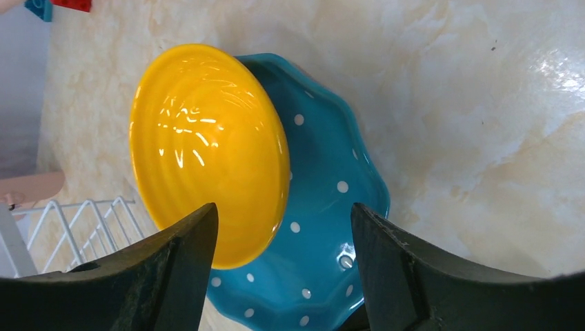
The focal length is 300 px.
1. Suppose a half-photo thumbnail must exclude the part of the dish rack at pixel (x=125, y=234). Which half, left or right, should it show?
right
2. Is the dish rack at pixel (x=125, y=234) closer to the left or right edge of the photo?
left
